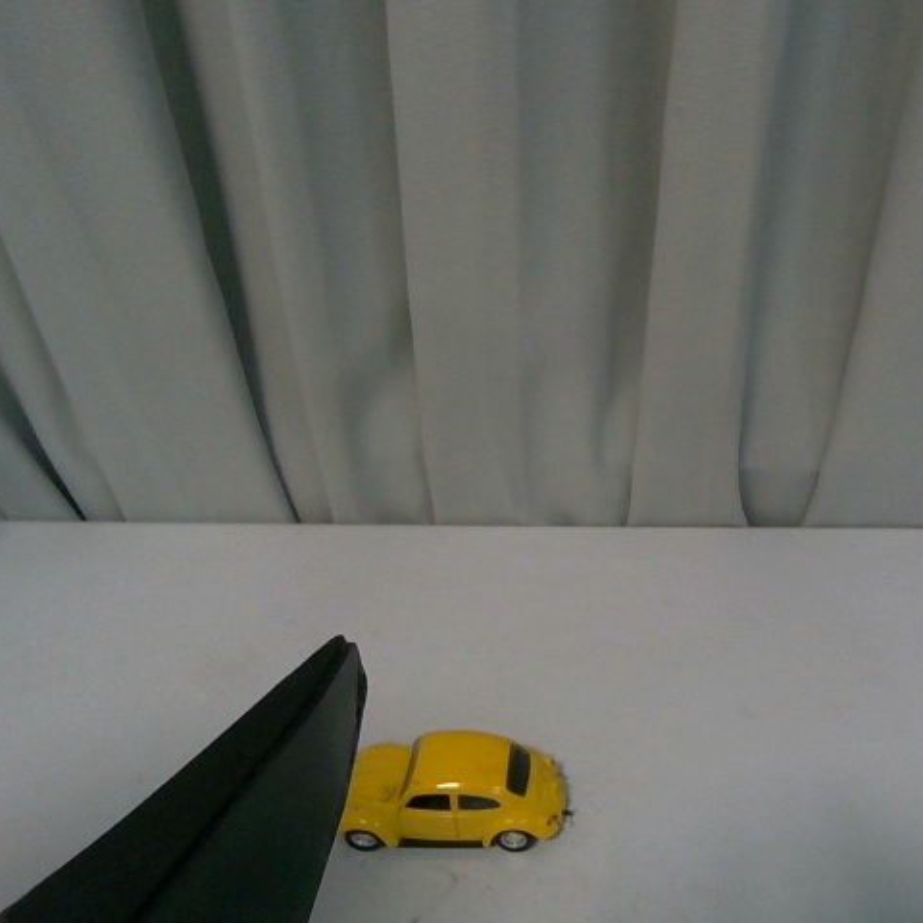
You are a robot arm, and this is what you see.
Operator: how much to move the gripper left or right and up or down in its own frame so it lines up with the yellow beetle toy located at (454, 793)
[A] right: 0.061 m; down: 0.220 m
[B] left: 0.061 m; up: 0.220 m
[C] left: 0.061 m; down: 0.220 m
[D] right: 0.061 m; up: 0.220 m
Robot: C
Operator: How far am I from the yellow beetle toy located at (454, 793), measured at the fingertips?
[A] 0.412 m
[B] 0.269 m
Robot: B
